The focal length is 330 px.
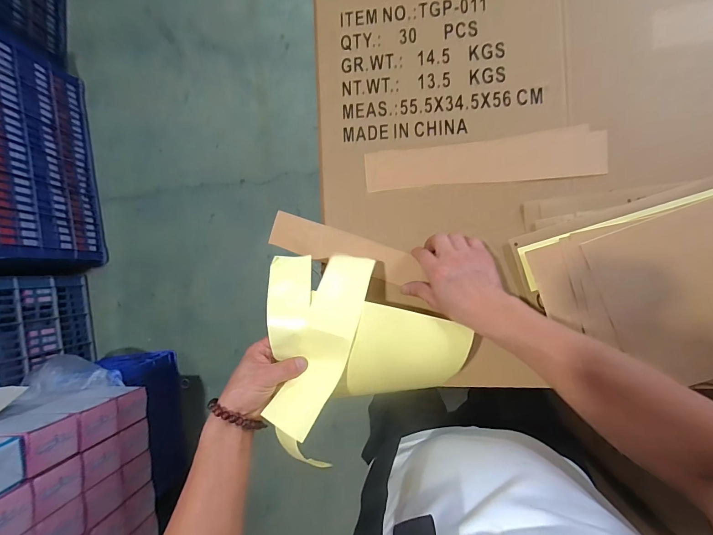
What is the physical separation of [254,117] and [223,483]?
1.307 metres

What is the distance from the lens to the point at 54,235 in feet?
4.020

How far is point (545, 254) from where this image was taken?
42.4cm

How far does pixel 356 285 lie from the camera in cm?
41.2

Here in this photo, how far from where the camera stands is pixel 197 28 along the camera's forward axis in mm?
1425

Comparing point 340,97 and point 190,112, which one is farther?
point 190,112

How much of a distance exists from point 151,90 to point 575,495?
5.994ft

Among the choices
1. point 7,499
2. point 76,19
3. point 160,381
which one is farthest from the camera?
point 76,19

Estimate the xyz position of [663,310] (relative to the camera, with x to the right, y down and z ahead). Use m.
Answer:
(0.391, 0.054, 0.415)

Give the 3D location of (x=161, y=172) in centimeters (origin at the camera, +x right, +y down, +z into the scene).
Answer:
(-81.1, -39.4, 135.6)

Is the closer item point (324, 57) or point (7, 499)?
point (324, 57)

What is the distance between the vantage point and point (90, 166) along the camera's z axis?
1.438 m

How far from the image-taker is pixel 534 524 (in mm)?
240

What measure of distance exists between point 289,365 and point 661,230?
494mm

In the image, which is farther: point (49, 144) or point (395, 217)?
point (49, 144)

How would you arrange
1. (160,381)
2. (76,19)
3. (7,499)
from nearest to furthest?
(7,499), (160,381), (76,19)

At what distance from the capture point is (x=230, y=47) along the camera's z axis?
4.544 ft

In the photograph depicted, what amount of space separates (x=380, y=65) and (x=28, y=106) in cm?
151.6

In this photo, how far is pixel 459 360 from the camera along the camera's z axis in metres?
0.397

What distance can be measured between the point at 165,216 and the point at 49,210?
38.3 cm

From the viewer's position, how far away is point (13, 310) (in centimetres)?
116.5

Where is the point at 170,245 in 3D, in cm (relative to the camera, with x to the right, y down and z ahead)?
(-77.5, -9.0, 135.9)

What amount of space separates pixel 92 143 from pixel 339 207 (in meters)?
1.604
